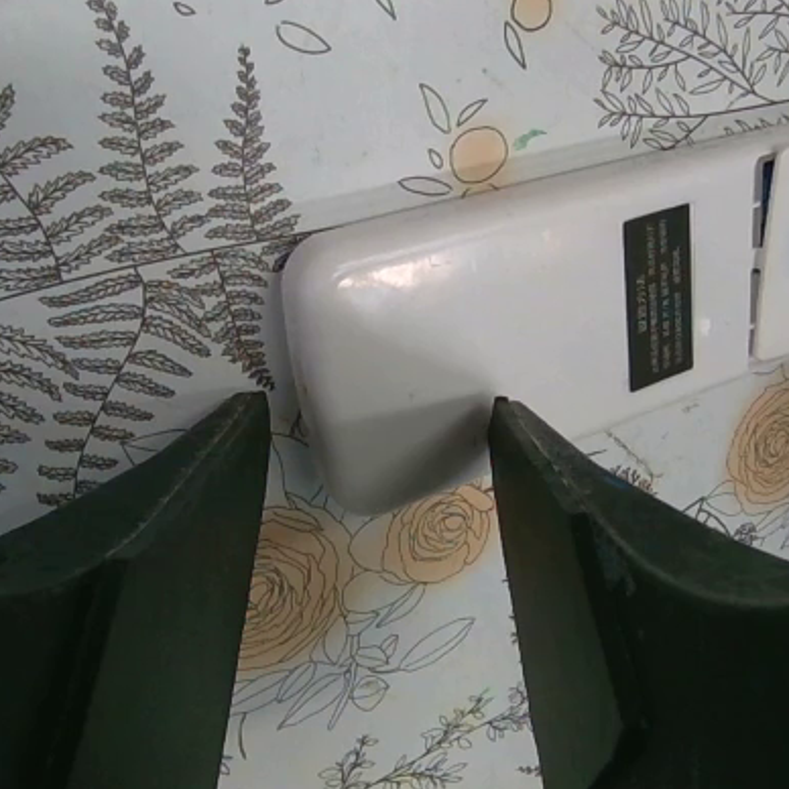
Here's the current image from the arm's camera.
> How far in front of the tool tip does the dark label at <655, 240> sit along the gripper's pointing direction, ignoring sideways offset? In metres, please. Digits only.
0.03
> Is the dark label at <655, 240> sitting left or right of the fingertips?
right
